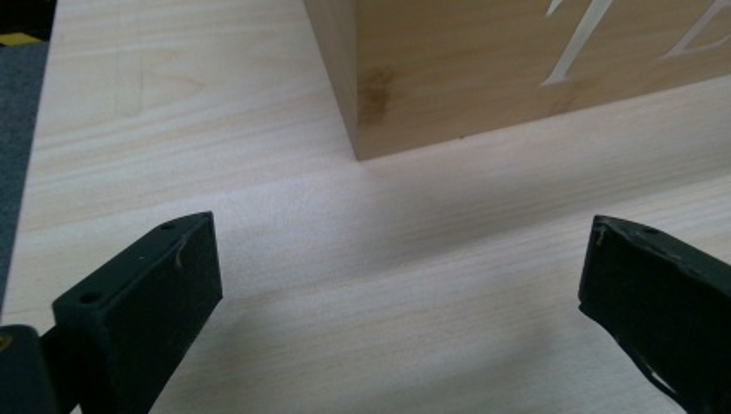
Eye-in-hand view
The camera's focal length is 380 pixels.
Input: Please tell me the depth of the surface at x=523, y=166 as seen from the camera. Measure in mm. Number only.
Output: 145
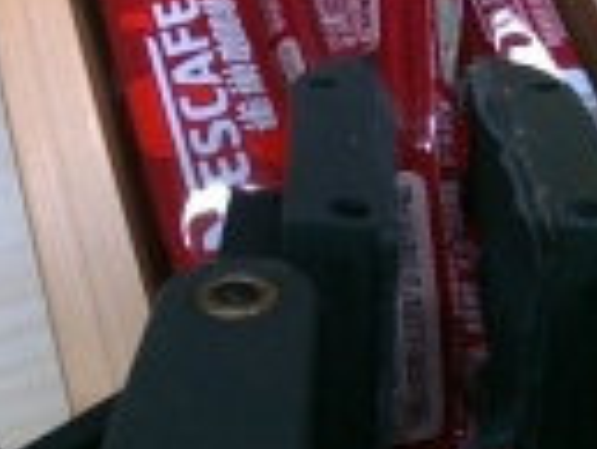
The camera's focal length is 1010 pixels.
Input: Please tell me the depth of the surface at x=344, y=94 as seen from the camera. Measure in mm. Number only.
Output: 97
